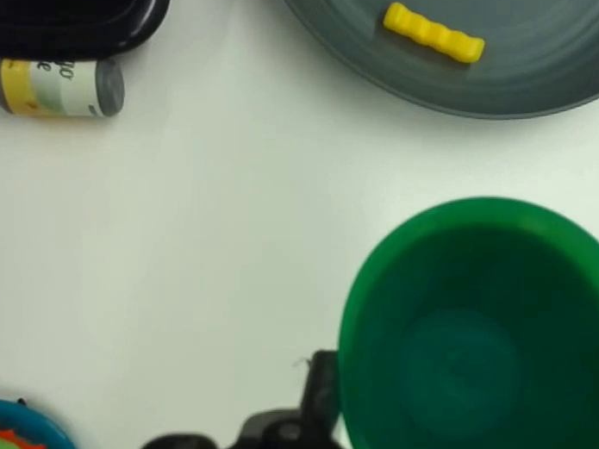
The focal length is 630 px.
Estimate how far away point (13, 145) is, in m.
0.314
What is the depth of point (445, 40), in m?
0.325
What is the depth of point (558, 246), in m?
0.157
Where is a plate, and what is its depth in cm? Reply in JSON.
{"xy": [548, 69], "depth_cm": 33.8}
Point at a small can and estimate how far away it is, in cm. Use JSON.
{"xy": [58, 87], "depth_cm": 29.2}
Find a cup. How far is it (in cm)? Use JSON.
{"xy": [488, 358], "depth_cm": 18.6}
